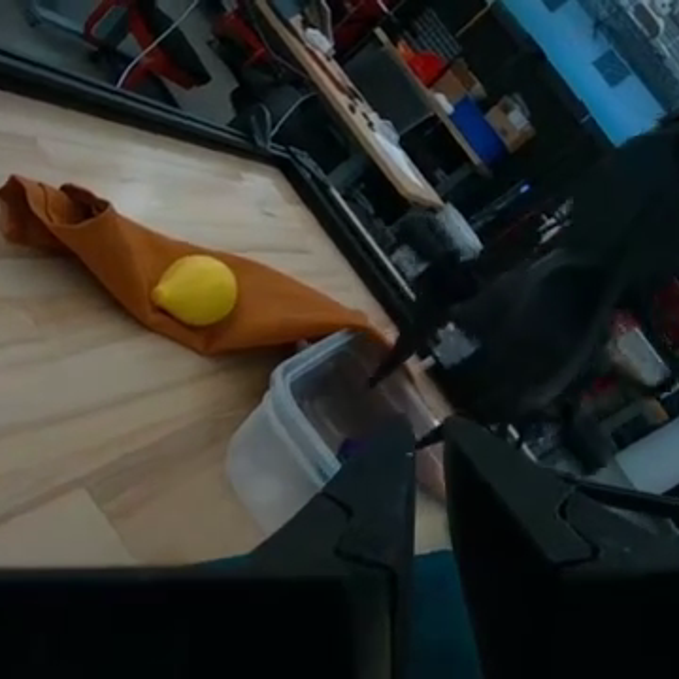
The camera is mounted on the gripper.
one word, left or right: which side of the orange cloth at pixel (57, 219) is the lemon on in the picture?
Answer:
right
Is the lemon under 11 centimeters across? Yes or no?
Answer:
yes
